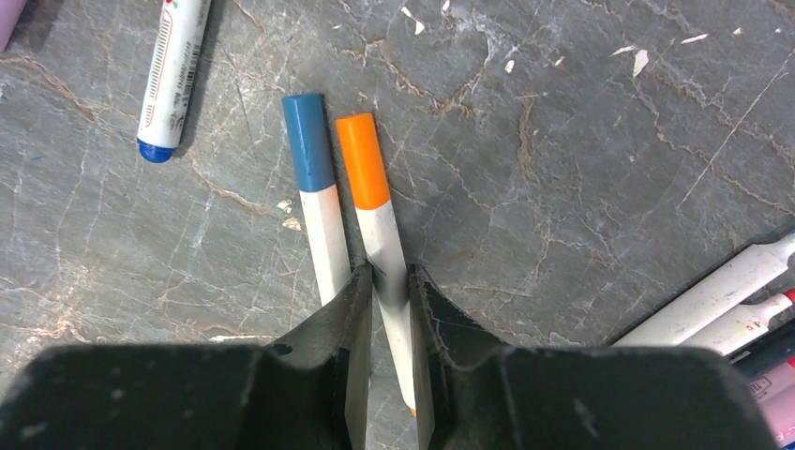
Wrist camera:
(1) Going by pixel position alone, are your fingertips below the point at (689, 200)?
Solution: Yes.
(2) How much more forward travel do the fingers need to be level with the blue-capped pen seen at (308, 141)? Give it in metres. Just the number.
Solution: 0.020
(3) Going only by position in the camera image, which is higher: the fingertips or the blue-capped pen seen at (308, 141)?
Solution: The blue-capped pen seen at (308, 141).
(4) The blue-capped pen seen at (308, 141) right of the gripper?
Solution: No.
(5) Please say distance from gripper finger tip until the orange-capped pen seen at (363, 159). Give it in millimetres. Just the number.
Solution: 43
